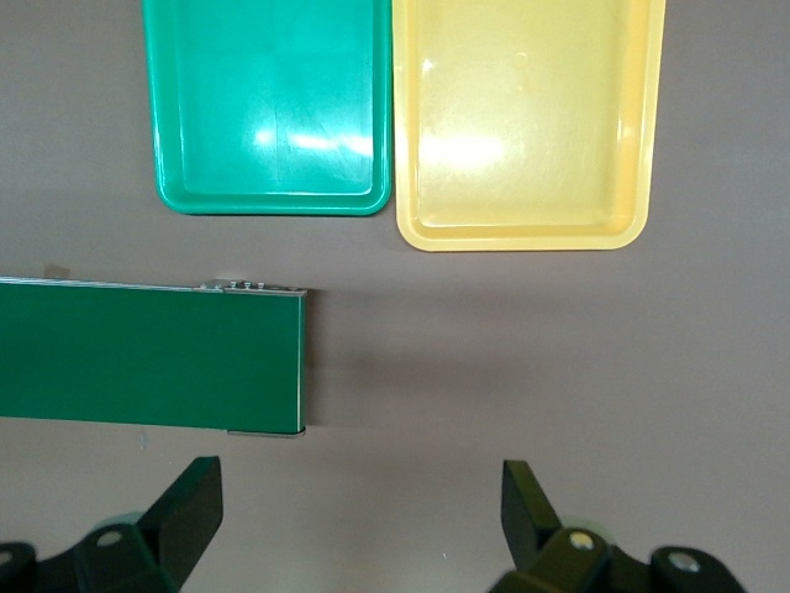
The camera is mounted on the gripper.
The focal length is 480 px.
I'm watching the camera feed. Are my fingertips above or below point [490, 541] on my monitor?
above
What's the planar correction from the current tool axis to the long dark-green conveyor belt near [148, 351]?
left by 0.247 metres, down by 0.034 metres
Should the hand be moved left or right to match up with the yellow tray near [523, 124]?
right
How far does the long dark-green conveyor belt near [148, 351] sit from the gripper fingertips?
approx. 0.416 metres
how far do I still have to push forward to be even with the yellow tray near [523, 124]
approx. 0.371 metres
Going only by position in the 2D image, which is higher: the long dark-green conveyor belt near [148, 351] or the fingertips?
the long dark-green conveyor belt near [148, 351]
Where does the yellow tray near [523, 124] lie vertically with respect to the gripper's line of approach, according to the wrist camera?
up by 0.205 metres
